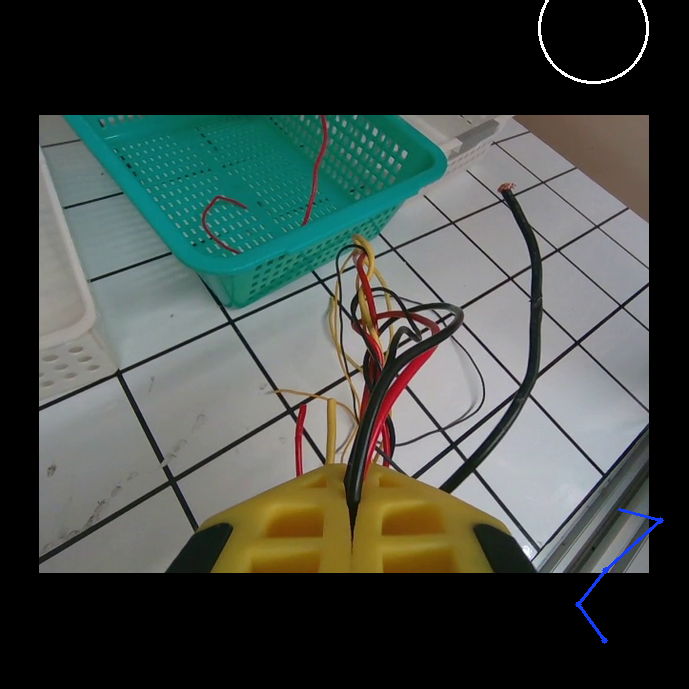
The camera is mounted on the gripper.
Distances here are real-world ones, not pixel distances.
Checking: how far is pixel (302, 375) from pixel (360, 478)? Roughly 25.6 cm.
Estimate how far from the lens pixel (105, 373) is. Roughly 28.9 cm.
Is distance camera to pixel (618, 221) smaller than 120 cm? Yes.
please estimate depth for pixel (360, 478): Roughly 7.5 cm.
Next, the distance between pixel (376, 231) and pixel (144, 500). Roughly 31.5 cm.
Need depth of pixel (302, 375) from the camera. Roughly 32.8 cm.
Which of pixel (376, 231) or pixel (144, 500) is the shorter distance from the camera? Pixel (144, 500).
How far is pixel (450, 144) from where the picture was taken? Roughly 40.3 cm.
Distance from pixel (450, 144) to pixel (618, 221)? Roughly 31.0 cm.
